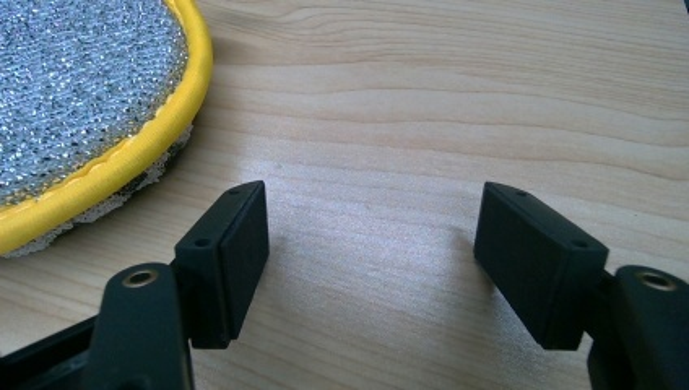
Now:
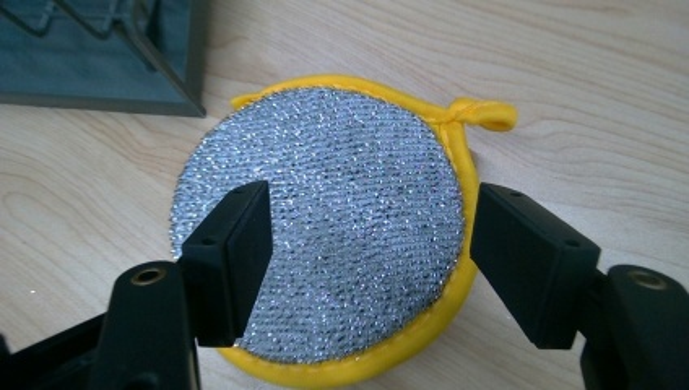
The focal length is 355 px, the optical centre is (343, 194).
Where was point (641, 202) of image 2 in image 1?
[397, 51]
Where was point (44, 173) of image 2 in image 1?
out of view
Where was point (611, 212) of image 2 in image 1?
[372, 62]
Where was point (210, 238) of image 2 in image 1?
on the gripper
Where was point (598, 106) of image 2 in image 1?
out of view
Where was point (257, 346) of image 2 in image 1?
out of view
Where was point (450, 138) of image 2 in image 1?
out of view
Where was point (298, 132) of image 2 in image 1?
out of view
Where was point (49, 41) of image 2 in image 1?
out of view
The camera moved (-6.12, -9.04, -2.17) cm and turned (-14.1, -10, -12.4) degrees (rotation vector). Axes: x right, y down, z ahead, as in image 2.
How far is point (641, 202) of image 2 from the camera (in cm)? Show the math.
Match in image 1: (397, 51)
Lens distortion: small
Corrected for the turn = (397, 51) rotated by (14.1, 10, 12.4) degrees = (523, -49)
Parallax in y = -49 - 202 = -251 px
Pixels from centre = -49 - 194 = -243 px
Depth = (focal length * move down - pixels from centre * move ahead) / parallax = (355 * (-9.04) - (-243) * (-2.17)) / (-251) = (-3209.2 - 527.31) / (-251) = -3736.51 / (-251) = 14.9 cm
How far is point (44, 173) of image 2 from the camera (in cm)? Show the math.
Match in image 1: out of view, so can't triangulate
Depth ~ 17.1 cm
